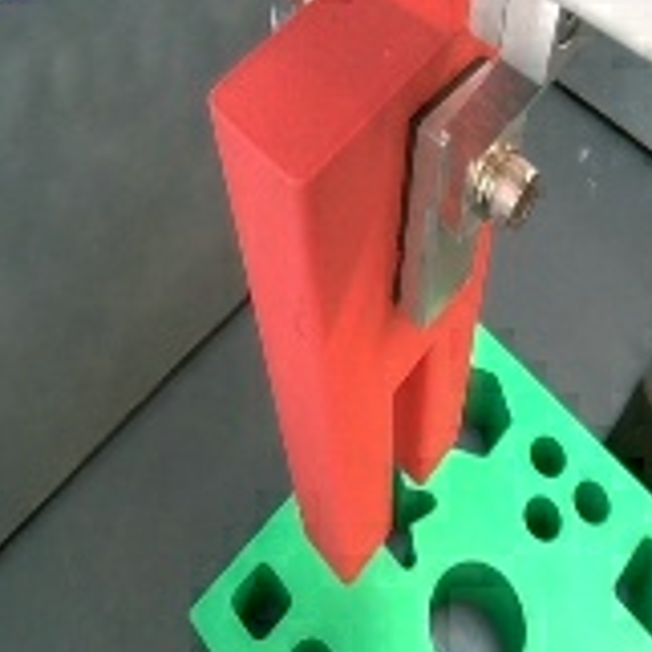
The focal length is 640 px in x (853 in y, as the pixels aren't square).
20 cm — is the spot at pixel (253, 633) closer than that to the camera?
No
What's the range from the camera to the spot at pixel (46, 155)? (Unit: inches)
I'd say 15.5 in.
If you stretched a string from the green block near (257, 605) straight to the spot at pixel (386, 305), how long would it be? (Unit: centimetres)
Roughly 26.1 cm.
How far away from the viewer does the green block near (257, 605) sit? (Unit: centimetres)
Somewhere near 36.7 cm.
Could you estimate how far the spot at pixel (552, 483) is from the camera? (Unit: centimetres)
I'd estimate 36.8 cm.
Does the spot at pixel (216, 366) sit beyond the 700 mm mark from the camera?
No
